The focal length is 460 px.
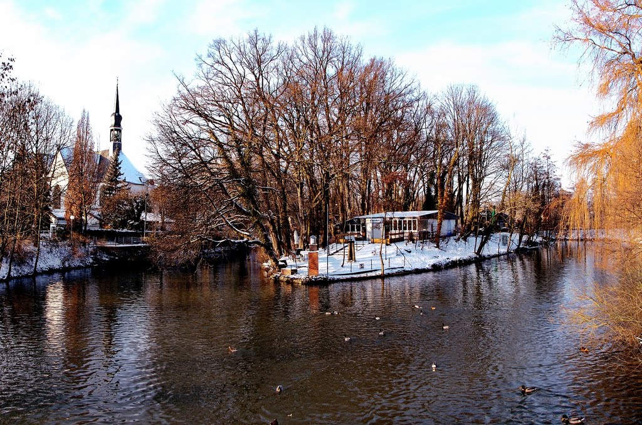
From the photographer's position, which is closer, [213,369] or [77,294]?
[213,369]

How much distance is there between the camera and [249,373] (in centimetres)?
1066

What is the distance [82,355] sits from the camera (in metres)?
12.2

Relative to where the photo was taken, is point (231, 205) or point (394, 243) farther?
point (394, 243)

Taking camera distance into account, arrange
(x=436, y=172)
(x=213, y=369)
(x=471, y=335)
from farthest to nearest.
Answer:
(x=436, y=172), (x=471, y=335), (x=213, y=369)

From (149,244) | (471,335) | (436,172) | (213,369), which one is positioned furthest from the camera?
(436,172)

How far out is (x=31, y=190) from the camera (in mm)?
30281

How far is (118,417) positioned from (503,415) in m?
7.09

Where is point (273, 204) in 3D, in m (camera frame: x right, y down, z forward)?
(-3.45, -0.62, 33.47)

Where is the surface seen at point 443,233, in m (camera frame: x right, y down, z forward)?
(11.80, 2.02, 44.25)

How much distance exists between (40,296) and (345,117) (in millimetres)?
21553

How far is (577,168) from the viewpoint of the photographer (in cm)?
1091

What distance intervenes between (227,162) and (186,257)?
21.0ft

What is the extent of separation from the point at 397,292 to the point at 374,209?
25632 millimetres

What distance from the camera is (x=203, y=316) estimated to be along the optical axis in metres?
16.8

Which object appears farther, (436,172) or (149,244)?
(436,172)

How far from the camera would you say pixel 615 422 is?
313 inches

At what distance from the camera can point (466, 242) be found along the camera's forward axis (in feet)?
139

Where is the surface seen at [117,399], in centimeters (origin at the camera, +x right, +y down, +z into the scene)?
(-414, 381, 934)

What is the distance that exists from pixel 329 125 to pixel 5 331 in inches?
931

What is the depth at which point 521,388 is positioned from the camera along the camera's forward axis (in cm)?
934

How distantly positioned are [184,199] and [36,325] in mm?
12425

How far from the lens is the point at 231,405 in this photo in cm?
899
